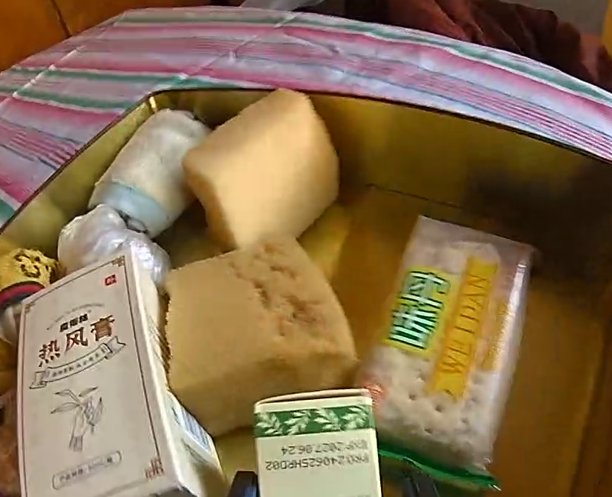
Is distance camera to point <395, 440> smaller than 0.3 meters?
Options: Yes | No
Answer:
Yes
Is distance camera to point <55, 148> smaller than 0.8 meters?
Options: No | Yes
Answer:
Yes
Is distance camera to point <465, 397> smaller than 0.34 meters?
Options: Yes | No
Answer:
Yes
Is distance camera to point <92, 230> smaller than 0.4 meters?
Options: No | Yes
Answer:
Yes
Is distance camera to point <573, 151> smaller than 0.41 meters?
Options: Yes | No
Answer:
Yes
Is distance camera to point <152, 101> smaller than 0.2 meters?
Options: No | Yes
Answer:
No
